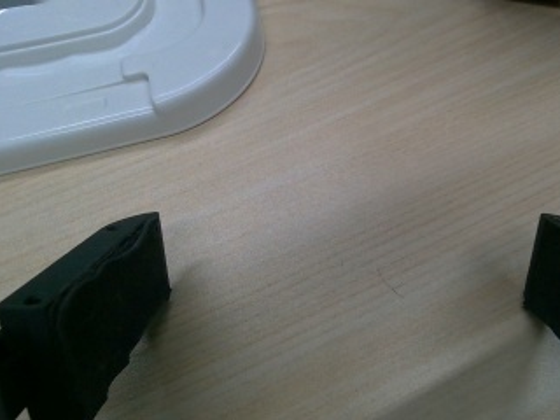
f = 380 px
depth from camera for the surface at x=394, y=340
Answer in a sentence.
=> Measured from the camera, the surface at x=394, y=340 is 95 millimeters away.
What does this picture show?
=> It shows a light wood-grain surface with a white plastic object at the upper left and dark gripper fingers at the left and right edges.
I want to know how far the white lid seen at x=100, y=79 is from the camera. Answer in a sentence.
=> The white lid seen at x=100, y=79 sits 128 millimeters from the camera.
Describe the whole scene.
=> A gripper's two dark fingers are spread open above a pale wood-grain surface, with nothing held between them. A smooth white plastic object with a rounded corner and molded ridges is partly visible at the upper left. A sliver of something dark shows at the top right edge, and soft shadows fall near the fingers.
